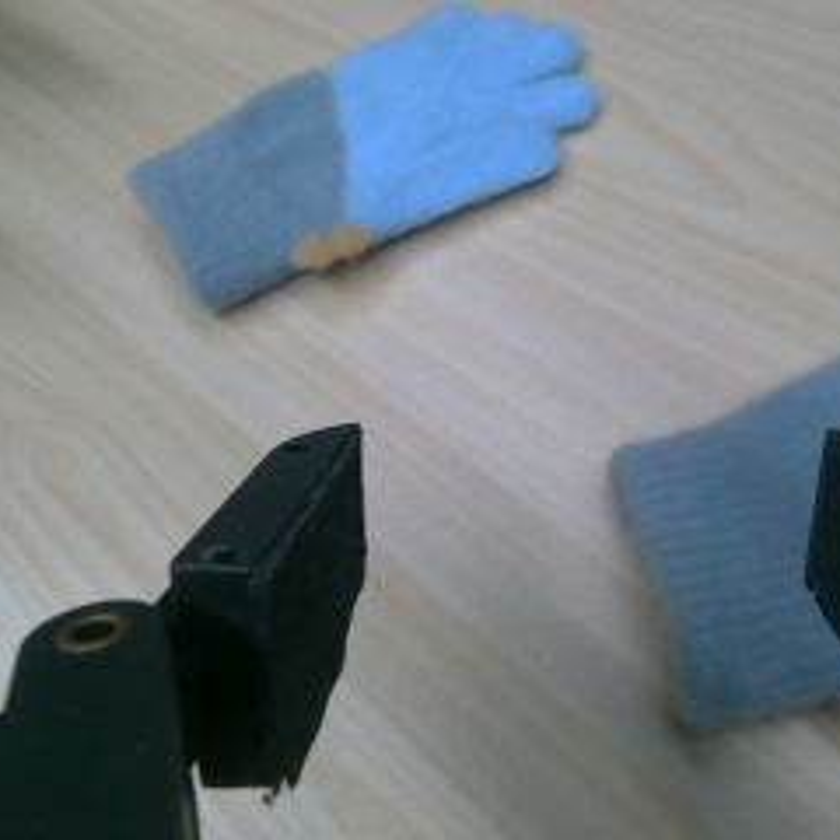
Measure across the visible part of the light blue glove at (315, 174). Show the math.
True span ~ 13.3 cm
Opposite edges: (171, 243), (579, 51)
Apparent span = sqrt((579 - 171)**2 + (243 - 51)**2) = 451 px
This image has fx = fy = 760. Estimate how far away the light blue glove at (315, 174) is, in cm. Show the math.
Depth = focal length * true span / apparent span = 760 * 13.3 / 451 = 22.4 cm
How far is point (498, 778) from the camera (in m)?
0.141
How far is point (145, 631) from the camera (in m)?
0.063
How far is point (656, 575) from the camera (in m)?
0.143
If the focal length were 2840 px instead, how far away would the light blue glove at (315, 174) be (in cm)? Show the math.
Depth = focal length * true span / apparent span = 2840 * 13.3 / 451 = 83.8 cm
